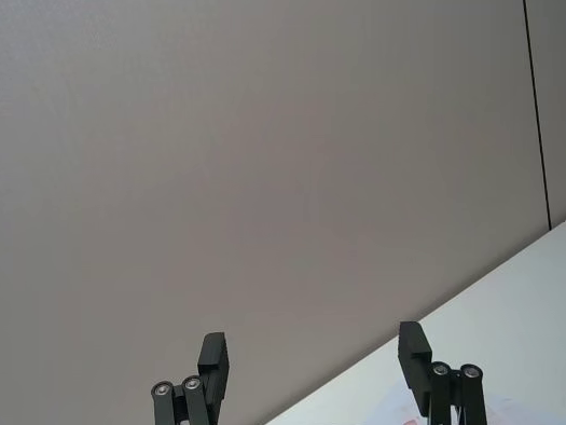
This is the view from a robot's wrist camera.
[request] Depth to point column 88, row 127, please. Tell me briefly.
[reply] It's about 28.3 centimetres away.
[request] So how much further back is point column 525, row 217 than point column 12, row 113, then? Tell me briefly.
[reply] Just about 26.2 centimetres.
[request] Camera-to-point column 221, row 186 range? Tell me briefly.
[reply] Roughly 33.4 centimetres from the viewpoint.
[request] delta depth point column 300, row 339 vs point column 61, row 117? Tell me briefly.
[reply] Looks like 11.8 centimetres.
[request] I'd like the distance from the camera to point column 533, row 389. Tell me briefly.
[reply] I'd say 33.4 centimetres.
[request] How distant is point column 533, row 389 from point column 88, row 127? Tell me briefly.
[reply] Just about 38.6 centimetres.
